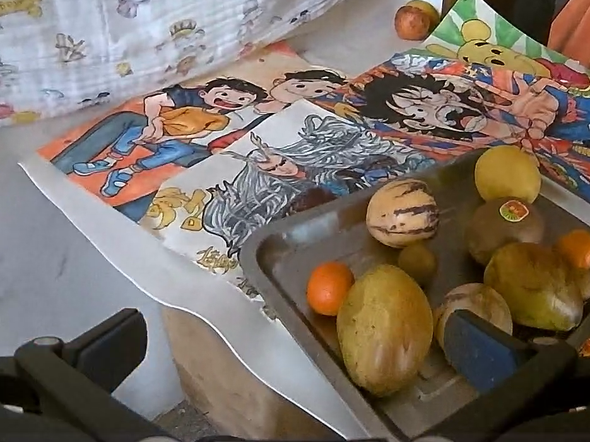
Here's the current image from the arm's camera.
(1) Relative position in the image: is the metal tray at x=286, y=261 right or left of the yellow lemon?
Solution: left
(2) Looking at this image, is the striped melon too wide for a gripper whose fingers open to 7 centimeters? Reply YES or NO.
Solution: NO
(3) Taking the yellow lemon as reference, does the striped melon lie to the right or left of it in the picture?
Solution: left
